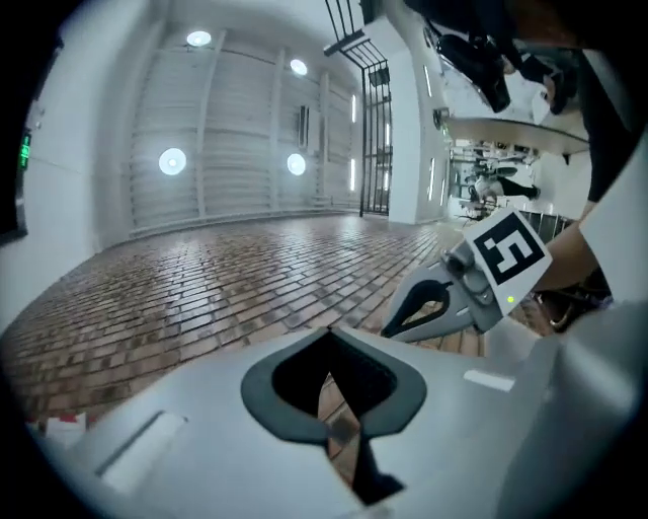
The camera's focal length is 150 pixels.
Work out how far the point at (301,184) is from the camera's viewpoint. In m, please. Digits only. 3.75
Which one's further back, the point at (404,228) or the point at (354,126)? point at (354,126)
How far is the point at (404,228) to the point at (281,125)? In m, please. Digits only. 3.69
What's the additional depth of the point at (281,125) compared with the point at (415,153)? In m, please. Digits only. 0.71
